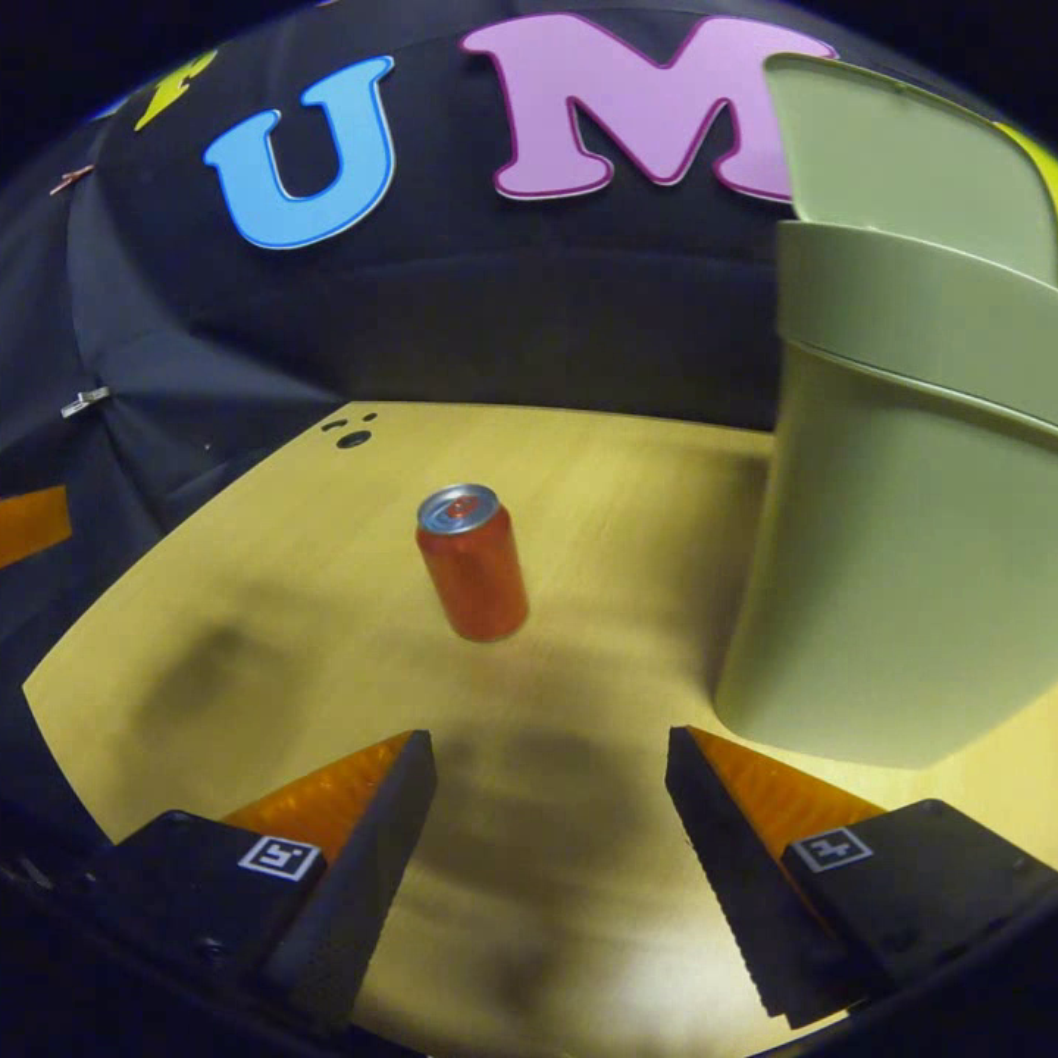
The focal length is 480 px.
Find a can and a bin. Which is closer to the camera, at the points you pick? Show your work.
Can: pixel (472, 562), depth: about 28.6 cm
Bin: pixel (925, 557), depth: about 11.8 cm
Compare the depths: 11.8 < 28.6
Closer: bin
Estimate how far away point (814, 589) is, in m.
0.155
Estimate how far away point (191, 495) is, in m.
0.775
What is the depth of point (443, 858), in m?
0.209
